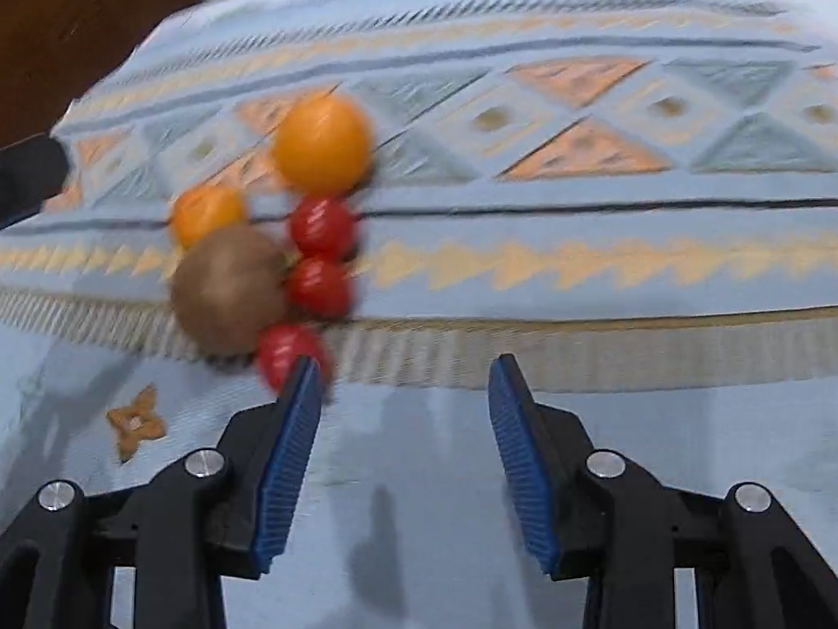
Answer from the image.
(1) width of the small round red cherry tomato at pixel (320, 283) (millimeters)?
Solution: Approx. 29 millimetres.
(2) Between the small round red cherry tomato at pixel (320, 283) and the orange at pixel (325, 135), what's the distance (millimeters)?
Solution: Approx. 78 millimetres.
(3) Which is closer to where the photo was taken from, the orange at pixel (325, 135) or the small round red cherry tomato at pixel (320, 283)?
Solution: The small round red cherry tomato.
